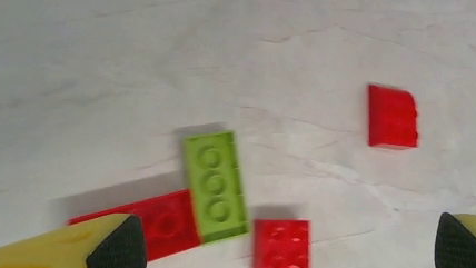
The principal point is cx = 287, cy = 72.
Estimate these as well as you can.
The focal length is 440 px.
Operator: Determine the 3D coordinates of the small red four-stud square in the camera frame, defined as x right, y up, z backward, and express them in cm.
Robot: -0.4, -10.5, -26.2
